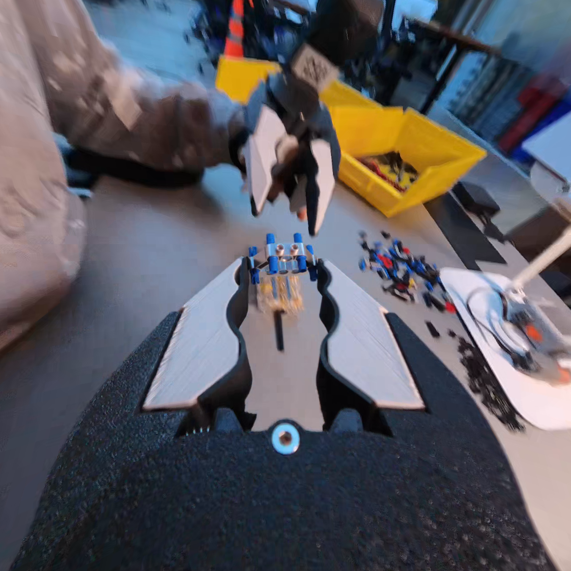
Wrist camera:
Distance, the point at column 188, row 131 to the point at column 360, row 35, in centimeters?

Estimated: 21.0 cm.

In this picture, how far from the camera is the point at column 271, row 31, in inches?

About 81.5 in from the camera.

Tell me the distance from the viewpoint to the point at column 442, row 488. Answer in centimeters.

Around 4.5 cm.

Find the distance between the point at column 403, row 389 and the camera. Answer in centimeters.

I'd say 6.6 cm.

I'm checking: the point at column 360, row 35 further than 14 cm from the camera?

yes

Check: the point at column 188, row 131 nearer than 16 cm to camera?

no

